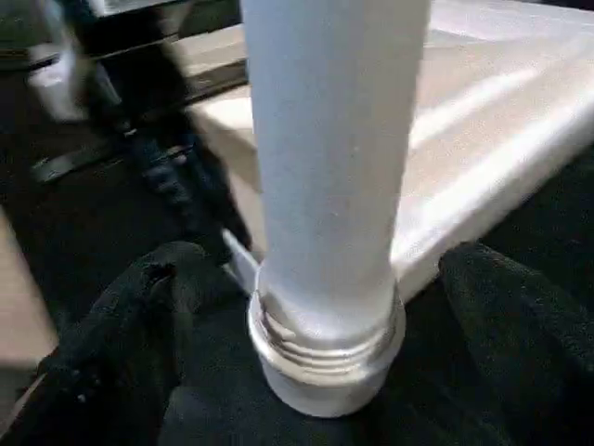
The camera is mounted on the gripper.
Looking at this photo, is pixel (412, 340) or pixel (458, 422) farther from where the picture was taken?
Pixel (412, 340)
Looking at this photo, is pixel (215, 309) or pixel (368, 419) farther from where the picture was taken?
Pixel (215, 309)
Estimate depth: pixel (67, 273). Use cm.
21.9 cm
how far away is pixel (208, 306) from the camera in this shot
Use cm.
19.8 cm
